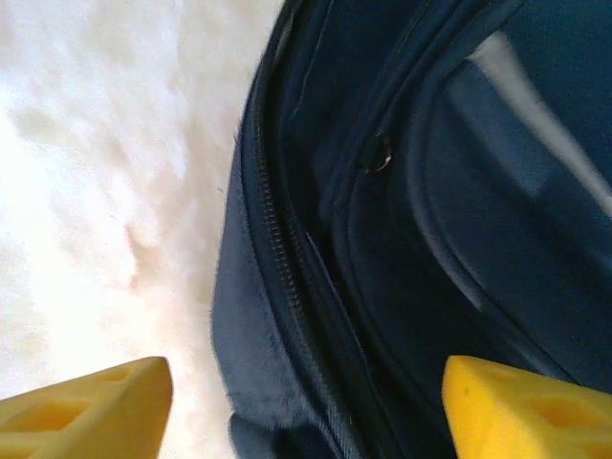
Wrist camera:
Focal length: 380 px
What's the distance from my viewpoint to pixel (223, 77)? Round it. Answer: 0.15 m.
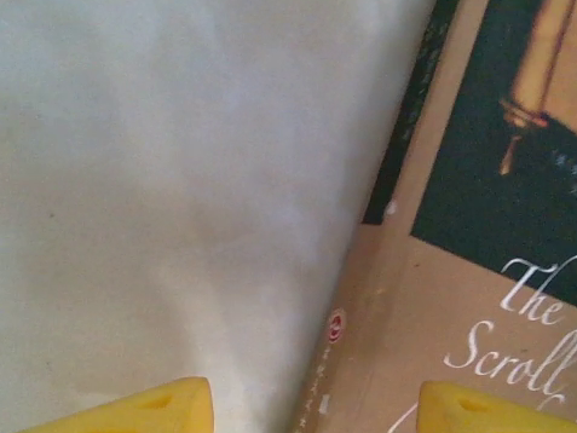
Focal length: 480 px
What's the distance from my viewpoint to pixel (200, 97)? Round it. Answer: 0.10 m.
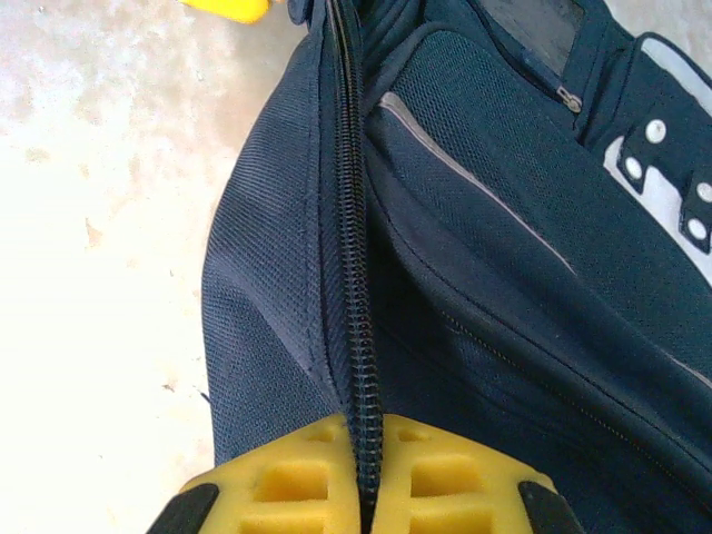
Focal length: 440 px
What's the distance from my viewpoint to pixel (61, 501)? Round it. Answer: 0.25 m.
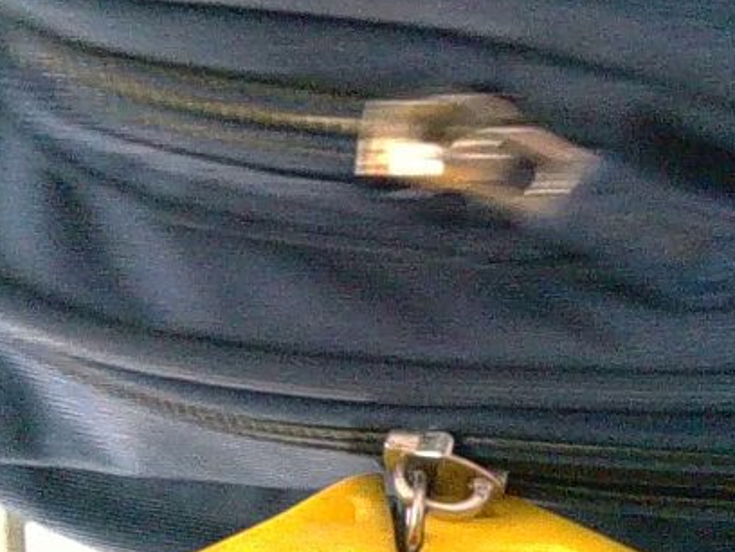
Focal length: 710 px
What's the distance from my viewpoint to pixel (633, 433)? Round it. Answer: 0.08 m.
